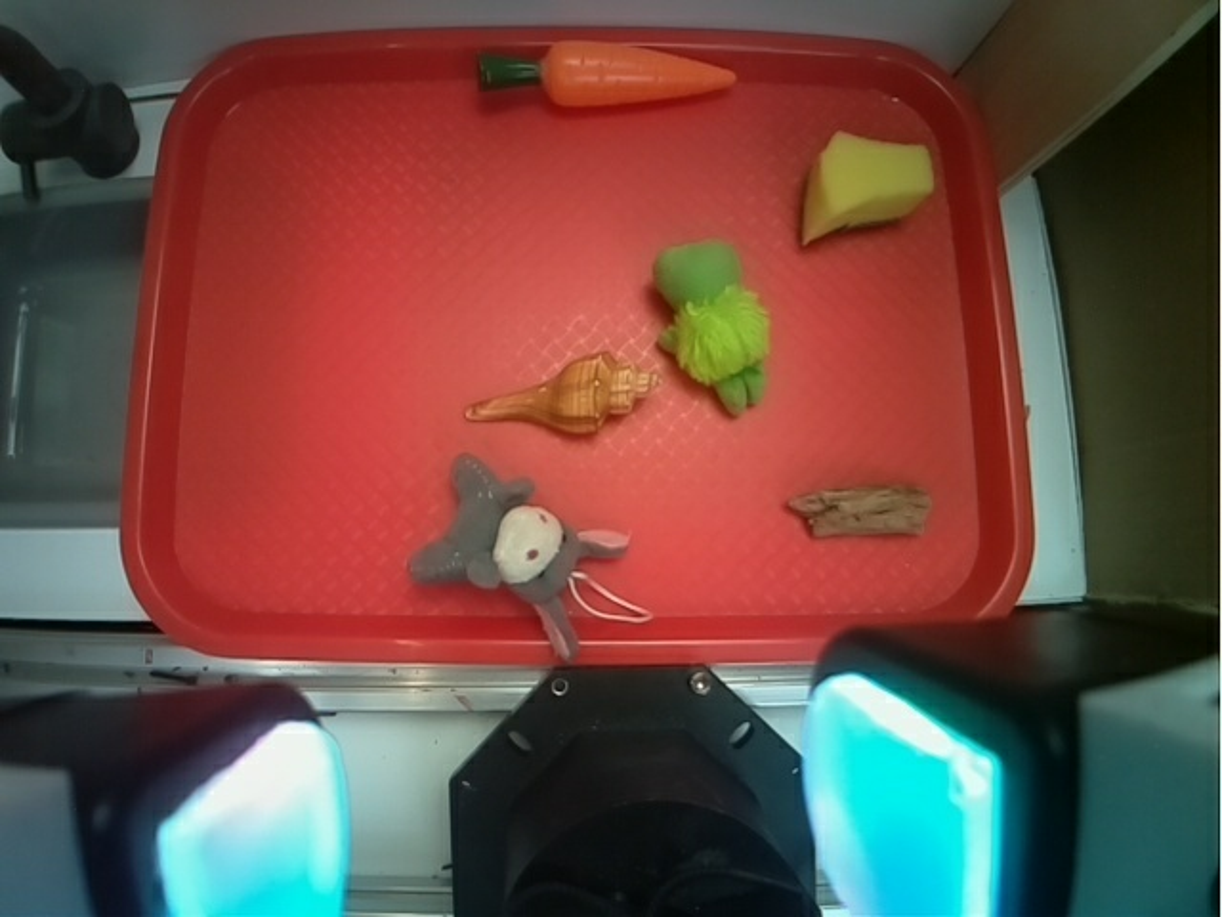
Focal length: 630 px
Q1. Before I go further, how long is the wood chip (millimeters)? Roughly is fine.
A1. About 61 mm

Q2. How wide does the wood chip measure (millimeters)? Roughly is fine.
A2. About 22 mm

